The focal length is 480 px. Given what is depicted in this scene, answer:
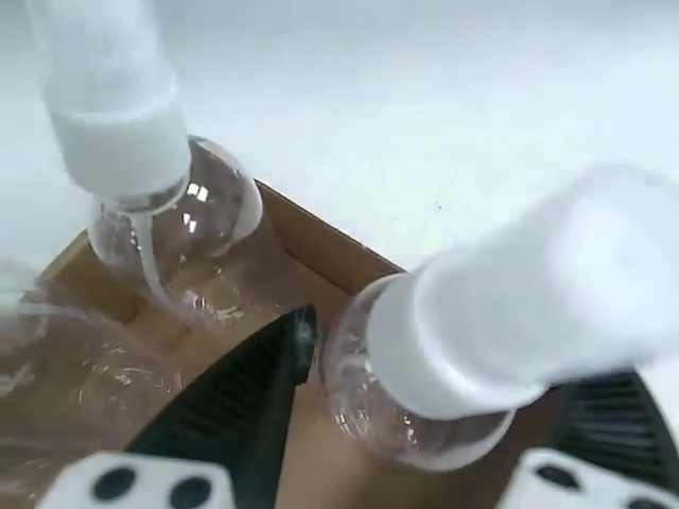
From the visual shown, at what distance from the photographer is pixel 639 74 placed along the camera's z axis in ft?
0.767

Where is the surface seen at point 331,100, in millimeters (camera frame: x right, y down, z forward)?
(-8, -75, 234)

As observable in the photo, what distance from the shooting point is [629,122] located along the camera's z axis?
22.4 centimetres

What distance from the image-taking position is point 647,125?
0.223 meters

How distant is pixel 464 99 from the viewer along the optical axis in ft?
0.760

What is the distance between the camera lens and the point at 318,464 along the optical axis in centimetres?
17.3

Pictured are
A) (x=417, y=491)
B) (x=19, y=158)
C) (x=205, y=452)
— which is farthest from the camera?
(x=19, y=158)

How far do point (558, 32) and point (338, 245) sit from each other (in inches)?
6.92

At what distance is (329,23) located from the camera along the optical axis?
0.251 meters

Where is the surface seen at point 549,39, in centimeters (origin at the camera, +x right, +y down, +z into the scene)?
(10.2, -10.9, 24.4)

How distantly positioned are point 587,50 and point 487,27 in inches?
2.00

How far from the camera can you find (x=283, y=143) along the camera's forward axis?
0.225 m

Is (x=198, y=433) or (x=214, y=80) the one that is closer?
(x=198, y=433)

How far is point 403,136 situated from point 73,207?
15.3 centimetres

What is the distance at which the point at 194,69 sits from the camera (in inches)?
9.54

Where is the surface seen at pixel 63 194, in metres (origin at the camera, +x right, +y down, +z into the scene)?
(-0.129, -0.027, 0.217)

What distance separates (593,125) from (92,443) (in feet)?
0.816

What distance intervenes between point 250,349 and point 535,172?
0.527 ft

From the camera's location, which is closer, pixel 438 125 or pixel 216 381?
pixel 216 381

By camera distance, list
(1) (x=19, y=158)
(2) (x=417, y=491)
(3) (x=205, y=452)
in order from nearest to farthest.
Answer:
(3) (x=205, y=452) → (2) (x=417, y=491) → (1) (x=19, y=158)

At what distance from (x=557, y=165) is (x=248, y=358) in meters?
0.172

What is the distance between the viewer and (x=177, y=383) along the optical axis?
185mm

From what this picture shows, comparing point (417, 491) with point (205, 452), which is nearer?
point (205, 452)
